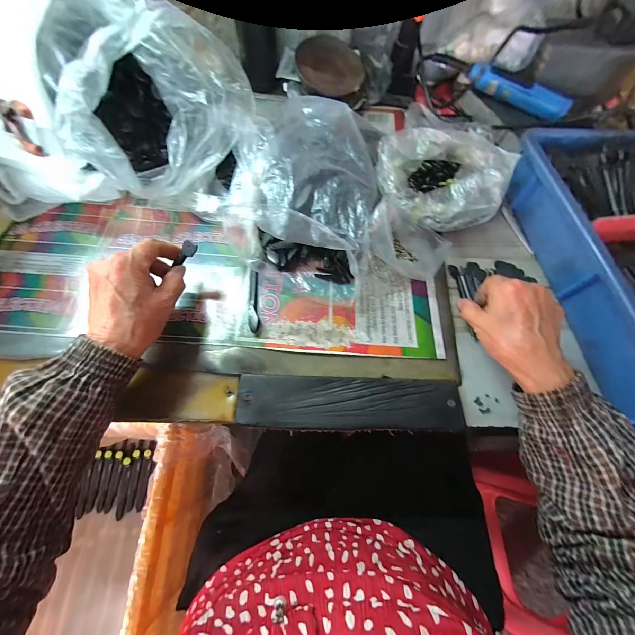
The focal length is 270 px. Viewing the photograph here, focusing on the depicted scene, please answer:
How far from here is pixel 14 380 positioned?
189 mm

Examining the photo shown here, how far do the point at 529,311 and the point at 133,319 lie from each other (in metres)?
0.35

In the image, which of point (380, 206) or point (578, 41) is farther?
point (578, 41)

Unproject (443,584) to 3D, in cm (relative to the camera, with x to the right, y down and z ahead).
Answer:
(13.5, 28.7, 29.5)

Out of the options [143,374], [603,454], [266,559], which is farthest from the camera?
[266,559]

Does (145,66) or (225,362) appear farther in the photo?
(145,66)

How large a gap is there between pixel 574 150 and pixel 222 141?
1.576ft

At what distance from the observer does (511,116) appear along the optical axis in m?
0.50

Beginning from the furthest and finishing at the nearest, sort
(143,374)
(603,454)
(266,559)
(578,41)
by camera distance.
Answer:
(578,41) → (266,559) → (143,374) → (603,454)

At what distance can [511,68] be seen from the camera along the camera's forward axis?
0.47m

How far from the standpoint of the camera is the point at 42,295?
31.5 cm

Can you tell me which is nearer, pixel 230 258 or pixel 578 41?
pixel 230 258

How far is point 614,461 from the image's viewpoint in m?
0.21

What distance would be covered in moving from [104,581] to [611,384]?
858mm

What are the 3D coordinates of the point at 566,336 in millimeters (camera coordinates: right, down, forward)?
(311, 24, 343)

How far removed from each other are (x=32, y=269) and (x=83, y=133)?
0.558 feet

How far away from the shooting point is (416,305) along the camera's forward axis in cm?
33.8

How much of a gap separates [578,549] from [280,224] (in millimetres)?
414

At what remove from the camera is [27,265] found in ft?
1.08

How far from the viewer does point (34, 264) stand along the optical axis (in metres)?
0.33

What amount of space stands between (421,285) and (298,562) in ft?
1.09

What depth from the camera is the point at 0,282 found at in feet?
1.06

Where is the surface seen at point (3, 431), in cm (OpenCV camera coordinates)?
(-20.8, 7.5, 18.2)
